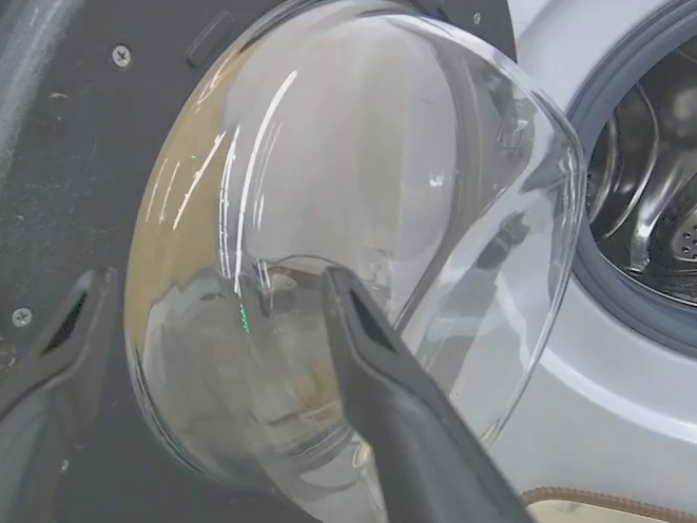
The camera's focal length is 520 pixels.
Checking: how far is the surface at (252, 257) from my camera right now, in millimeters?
213 millimeters.
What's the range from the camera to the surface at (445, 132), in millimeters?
273 millimeters.
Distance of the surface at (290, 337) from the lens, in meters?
0.221 meters.
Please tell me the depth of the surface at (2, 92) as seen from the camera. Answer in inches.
6.3 inches.
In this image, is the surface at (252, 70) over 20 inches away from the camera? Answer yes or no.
No.
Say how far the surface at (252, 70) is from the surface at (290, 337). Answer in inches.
4.6 inches.
